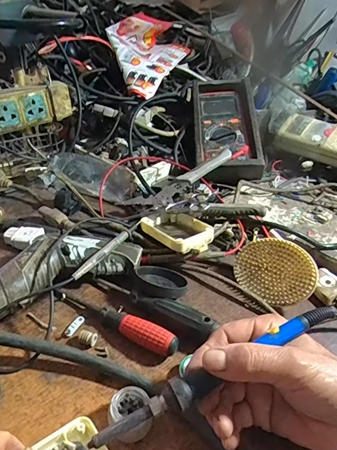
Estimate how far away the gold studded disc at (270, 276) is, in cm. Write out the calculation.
Opposite edges: (233, 272), (318, 272)
True span parallel to the image plane ≈ 10.0 cm
Span in pixels = 318 − 233 = 85 px
Focal length ≈ 350 px
Depth = focal length × true span / span in pixels = 350 × 10.0 / 85 = 41.2 cm
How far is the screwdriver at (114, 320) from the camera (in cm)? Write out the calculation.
Opposite edges: (58, 290), (177, 349)
True span parallel to the image plane ≈ 13.3 cm
Span in pixels = √((177 − 58)² + (349 − 290)²) = 133 px
Depth = focal length × true span / span in pixels = 350 × 13.3 / 133 = 35.0 cm
